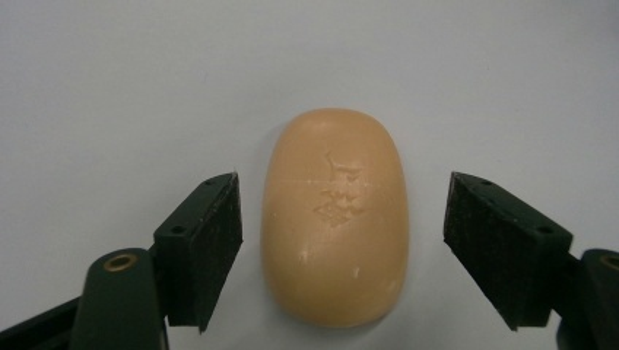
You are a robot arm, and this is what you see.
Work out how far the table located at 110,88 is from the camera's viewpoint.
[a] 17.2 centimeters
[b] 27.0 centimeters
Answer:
a
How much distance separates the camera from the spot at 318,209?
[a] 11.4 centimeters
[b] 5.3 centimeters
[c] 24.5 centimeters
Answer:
a
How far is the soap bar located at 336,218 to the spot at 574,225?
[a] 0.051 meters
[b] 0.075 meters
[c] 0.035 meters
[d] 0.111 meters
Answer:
d
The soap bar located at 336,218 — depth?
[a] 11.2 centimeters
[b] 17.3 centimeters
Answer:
a
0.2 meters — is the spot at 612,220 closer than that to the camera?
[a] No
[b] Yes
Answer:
b
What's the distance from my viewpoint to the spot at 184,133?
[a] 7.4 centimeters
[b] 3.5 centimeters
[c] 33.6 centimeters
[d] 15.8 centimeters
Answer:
d
